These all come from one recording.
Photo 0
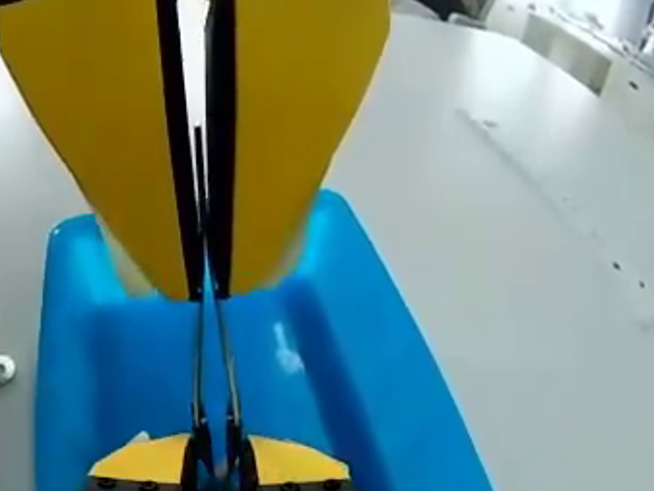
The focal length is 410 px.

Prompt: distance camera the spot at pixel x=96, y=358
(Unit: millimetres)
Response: 145 millimeters

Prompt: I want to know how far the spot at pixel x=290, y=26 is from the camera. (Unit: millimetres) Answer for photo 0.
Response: 45 millimeters

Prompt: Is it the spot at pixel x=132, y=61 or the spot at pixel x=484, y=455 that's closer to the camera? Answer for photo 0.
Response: the spot at pixel x=132, y=61

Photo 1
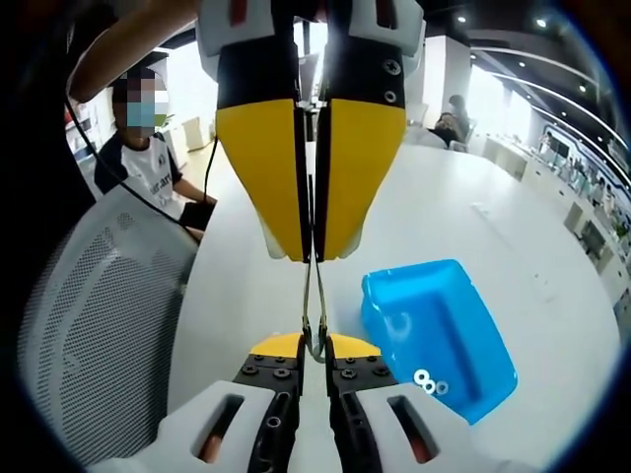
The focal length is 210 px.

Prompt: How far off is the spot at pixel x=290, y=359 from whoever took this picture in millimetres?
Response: 77 millimeters

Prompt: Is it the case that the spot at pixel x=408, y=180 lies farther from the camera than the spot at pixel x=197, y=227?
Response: no

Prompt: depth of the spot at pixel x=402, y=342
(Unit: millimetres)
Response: 184 millimeters

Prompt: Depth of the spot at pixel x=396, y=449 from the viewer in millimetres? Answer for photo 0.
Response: 135 millimeters

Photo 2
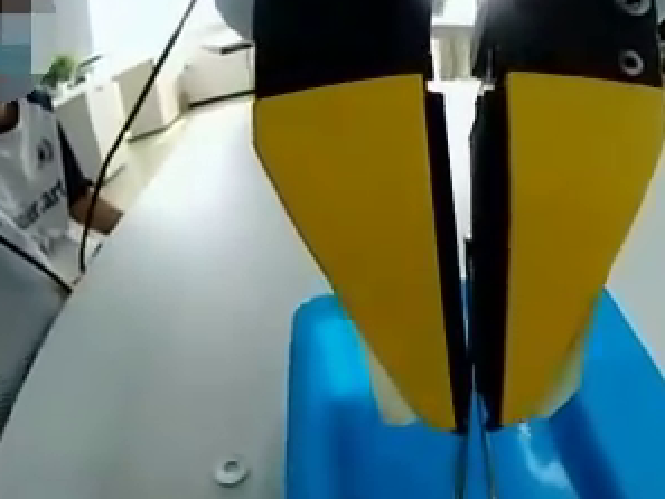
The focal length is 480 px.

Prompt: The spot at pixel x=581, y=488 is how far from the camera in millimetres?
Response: 138 millimeters

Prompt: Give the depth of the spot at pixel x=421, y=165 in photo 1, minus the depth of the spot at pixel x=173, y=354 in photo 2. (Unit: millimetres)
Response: 308 millimeters

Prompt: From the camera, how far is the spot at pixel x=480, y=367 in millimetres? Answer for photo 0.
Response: 192 millimeters

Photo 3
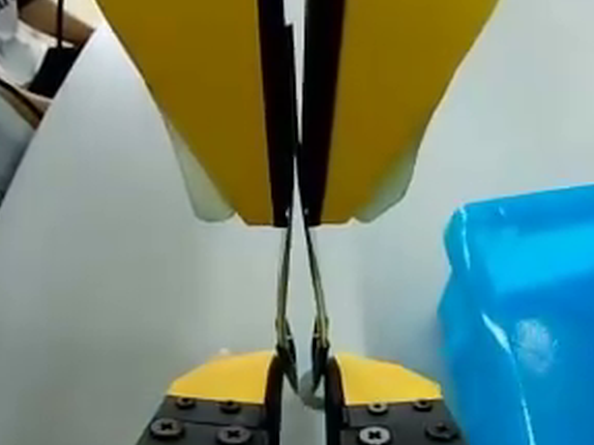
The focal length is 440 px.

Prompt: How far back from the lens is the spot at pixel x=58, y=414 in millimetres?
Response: 140 millimeters

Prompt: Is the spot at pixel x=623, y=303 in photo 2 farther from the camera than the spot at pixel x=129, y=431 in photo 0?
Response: yes

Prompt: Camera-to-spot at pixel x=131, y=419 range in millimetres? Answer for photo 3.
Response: 141 millimeters

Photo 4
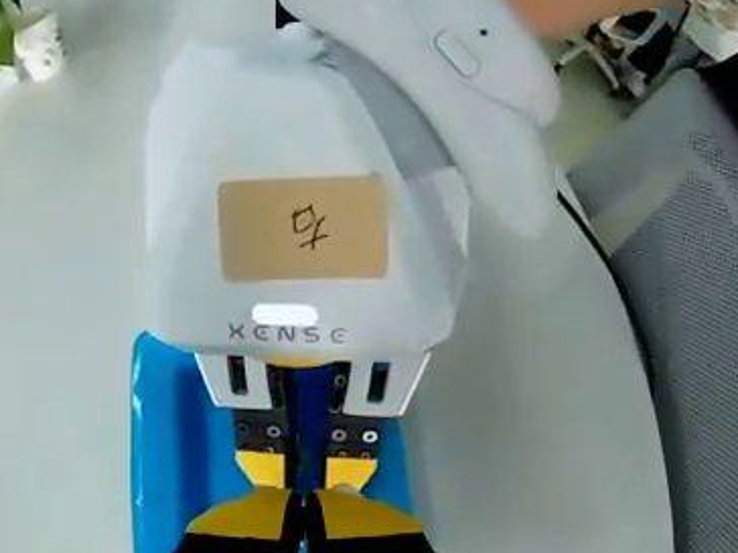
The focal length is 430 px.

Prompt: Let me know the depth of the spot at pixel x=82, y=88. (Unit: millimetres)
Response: 349 millimeters

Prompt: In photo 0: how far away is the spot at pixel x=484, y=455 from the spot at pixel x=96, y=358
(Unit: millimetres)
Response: 175 millimeters

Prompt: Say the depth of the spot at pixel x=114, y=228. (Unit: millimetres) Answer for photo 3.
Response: 195 millimeters

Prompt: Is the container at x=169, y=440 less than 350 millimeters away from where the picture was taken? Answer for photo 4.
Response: yes

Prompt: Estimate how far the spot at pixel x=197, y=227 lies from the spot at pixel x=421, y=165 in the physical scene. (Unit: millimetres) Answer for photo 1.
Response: 847 millimeters

